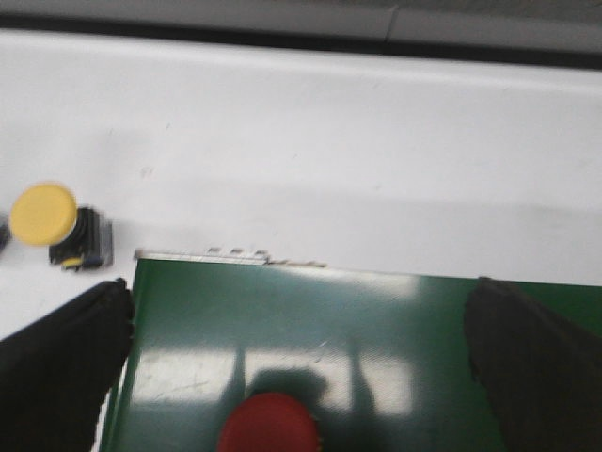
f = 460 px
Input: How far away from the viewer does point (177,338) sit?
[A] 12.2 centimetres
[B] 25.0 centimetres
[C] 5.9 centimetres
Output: [B] 25.0 centimetres
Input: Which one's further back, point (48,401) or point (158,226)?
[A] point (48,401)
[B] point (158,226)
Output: [B] point (158,226)
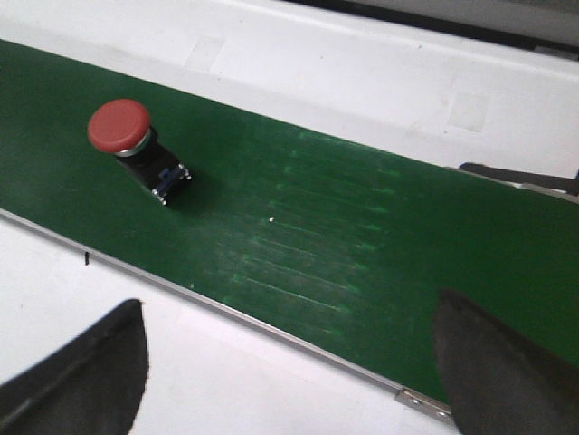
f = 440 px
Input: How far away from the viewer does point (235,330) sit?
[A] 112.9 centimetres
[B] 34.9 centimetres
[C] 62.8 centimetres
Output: [B] 34.9 centimetres
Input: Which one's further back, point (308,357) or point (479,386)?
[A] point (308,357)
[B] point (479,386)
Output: [A] point (308,357)
